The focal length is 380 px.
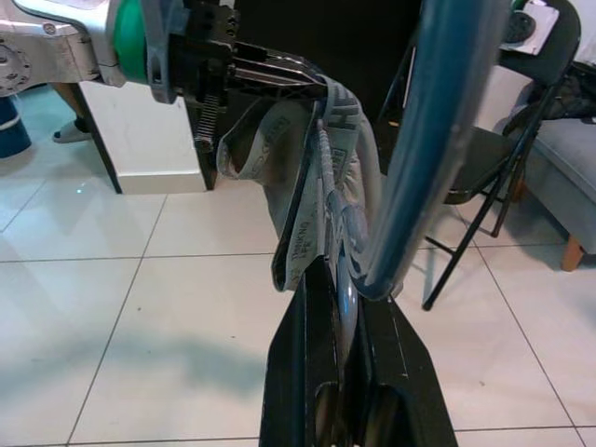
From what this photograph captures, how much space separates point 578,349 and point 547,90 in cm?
59.4

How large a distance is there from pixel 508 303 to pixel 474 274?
109mm

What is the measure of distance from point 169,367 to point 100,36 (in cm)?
84.5

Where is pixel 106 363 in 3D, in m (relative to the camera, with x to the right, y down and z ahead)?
(-0.466, 0.349, 0.911)

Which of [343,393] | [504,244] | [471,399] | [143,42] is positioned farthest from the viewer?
[504,244]

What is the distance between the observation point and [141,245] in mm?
1148

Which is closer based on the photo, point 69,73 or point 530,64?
point 69,73

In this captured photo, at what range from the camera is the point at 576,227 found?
3.057 ft

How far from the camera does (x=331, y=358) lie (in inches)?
2.65

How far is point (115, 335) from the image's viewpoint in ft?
3.133

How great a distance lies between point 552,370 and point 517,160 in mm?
479

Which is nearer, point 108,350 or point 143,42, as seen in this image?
point 143,42

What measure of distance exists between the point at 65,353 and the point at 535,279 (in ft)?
3.964

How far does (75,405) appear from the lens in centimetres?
84.3

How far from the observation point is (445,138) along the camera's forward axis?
0.060 metres

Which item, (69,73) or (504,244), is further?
(504,244)

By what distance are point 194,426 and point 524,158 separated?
0.978m

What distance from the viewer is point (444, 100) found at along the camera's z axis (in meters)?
0.058

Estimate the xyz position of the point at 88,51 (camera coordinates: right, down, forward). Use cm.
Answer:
(-12.0, -9.6, 21.5)

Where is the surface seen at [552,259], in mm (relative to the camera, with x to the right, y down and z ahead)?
(696, 109, 1034)

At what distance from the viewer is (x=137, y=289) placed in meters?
1.039

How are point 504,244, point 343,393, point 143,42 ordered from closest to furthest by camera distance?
point 343,393
point 143,42
point 504,244

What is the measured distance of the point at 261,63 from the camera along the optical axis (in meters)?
0.208
